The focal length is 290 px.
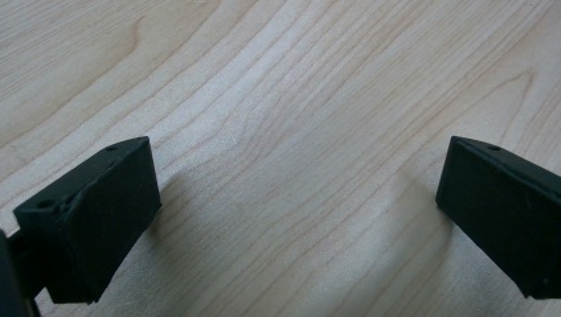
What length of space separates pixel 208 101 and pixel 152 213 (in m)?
0.05

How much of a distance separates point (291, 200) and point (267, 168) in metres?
0.01

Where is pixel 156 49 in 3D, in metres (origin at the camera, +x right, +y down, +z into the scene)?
(-0.054, -0.047, 0.123)

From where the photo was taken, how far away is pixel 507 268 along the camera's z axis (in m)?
0.07

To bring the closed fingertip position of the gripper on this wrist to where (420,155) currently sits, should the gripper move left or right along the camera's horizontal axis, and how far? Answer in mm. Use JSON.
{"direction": "right", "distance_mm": 48}

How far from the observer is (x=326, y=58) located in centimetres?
12.3

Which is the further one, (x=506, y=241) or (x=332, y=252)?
(x=332, y=252)

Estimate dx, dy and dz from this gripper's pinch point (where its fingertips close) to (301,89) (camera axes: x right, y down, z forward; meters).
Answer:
(0.004, -0.024, 0.009)

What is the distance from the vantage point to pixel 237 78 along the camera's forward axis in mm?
118

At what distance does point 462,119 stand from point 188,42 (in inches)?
4.66

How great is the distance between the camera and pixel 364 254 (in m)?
0.09

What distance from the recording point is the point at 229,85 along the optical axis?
11.7cm

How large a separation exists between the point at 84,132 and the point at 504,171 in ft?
0.44

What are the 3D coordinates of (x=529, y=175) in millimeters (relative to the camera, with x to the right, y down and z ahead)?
(55, 4, 63)

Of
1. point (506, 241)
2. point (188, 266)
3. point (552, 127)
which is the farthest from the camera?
point (552, 127)

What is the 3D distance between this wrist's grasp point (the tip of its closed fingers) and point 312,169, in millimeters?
12

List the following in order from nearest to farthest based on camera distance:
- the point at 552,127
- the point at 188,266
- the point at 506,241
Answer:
the point at 506,241 → the point at 188,266 → the point at 552,127

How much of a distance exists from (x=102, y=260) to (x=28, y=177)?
66mm

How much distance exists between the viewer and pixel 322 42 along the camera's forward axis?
12.6cm

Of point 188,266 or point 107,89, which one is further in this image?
point 107,89

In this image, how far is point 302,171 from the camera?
10.4 cm

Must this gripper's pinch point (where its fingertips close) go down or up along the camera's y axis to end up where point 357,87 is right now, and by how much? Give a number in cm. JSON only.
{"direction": "up", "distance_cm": 2.4}

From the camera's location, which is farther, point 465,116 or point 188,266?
point 465,116

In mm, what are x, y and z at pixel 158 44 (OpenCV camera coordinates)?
(-53, -50, 124)

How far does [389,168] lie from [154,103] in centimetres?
9.4

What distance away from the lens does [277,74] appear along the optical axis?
119 millimetres

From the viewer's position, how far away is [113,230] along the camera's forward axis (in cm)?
6.7
